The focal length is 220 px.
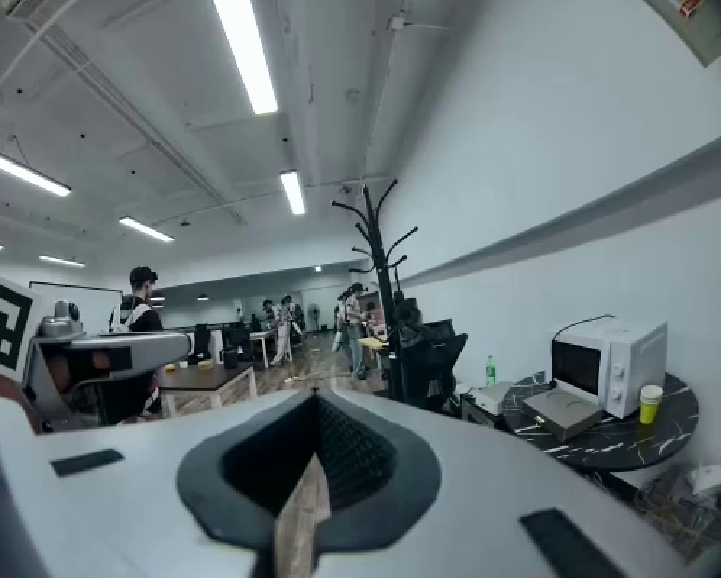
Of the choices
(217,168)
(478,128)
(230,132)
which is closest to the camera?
(478,128)

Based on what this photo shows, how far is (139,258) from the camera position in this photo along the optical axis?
3362 mm

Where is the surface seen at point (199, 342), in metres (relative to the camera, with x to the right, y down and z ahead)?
(-3.486, 1.217, 3.914)

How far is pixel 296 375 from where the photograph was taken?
358.0 cm

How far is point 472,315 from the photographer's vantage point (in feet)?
6.75

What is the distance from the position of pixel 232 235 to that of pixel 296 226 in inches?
55.10

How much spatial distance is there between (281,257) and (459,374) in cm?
378.7

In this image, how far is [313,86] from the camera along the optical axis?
5.449 ft

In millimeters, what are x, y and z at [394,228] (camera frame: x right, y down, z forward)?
(547, -949, 3405)

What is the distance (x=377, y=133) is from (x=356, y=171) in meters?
0.89

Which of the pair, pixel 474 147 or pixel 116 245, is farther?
pixel 116 245

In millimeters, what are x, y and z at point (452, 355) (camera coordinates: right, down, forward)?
(699, 495, 1602)

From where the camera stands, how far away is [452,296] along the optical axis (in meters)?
2.38

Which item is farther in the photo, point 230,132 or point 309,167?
point 309,167

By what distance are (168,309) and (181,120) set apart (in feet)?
14.08

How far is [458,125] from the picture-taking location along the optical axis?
1469 mm

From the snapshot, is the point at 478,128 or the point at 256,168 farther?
the point at 256,168

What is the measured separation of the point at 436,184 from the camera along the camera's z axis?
203.9 cm

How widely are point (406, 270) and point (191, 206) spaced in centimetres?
399.6

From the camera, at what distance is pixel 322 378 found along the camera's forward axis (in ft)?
11.31

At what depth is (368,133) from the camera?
2.23 m

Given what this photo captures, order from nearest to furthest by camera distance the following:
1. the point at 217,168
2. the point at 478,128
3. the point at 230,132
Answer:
1. the point at 478,128
2. the point at 230,132
3. the point at 217,168

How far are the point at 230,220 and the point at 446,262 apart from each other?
13.906ft
